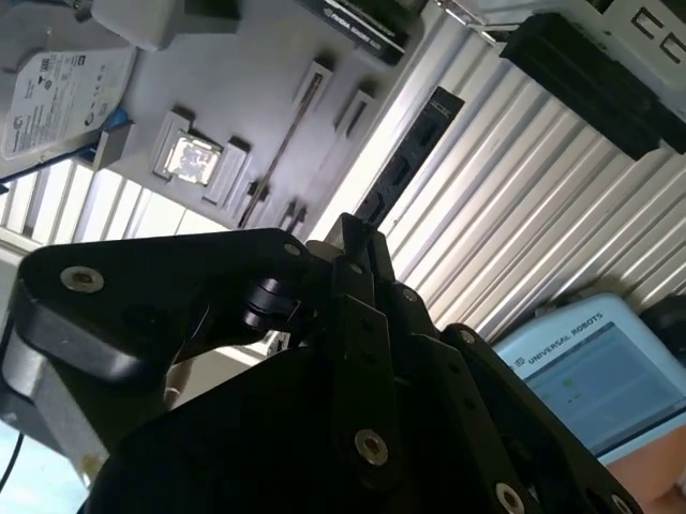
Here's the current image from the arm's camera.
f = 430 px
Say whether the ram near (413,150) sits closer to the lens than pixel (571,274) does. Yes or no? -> yes
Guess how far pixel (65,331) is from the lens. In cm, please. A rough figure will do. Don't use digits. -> six centimetres
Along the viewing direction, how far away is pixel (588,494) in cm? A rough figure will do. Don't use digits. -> eight centimetres
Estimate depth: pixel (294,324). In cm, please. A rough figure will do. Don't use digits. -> eleven centimetres
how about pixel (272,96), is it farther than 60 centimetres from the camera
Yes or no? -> no
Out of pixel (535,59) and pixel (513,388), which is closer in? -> pixel (513,388)
